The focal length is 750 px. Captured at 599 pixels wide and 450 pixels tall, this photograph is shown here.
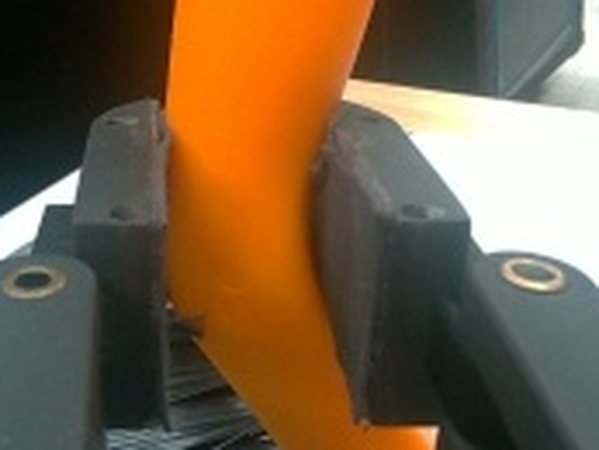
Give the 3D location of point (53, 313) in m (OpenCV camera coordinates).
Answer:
(-0.022, 0.008, 0.065)

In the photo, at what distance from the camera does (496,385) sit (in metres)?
0.070

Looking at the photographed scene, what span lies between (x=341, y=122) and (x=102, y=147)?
31 millimetres

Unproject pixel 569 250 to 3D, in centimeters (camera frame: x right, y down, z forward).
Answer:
(13.3, 1.2, 40.4)

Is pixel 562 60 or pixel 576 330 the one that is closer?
pixel 576 330

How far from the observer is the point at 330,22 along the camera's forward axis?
0.087 meters

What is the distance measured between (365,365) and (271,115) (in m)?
0.031

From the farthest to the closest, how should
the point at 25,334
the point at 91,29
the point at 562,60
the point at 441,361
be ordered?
1. the point at 562,60
2. the point at 91,29
3. the point at 441,361
4. the point at 25,334

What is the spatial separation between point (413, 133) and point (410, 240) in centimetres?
46.7

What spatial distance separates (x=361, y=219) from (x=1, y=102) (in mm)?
1074

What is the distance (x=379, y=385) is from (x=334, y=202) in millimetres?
22

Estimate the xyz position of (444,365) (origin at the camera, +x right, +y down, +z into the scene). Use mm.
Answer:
(15, 14, 82)

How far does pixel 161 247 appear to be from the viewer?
7.5 centimetres

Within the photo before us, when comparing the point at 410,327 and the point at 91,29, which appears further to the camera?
the point at 91,29

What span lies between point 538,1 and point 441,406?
193.8 centimetres

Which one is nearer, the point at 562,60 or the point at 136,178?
the point at 136,178

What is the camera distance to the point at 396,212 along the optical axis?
0.078m

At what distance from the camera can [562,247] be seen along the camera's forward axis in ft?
1.333

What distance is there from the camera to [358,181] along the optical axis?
86 mm

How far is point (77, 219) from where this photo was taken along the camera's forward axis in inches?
2.90

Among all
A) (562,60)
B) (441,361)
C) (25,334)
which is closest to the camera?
(25,334)

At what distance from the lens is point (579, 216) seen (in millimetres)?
428

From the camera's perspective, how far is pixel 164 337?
0.079m
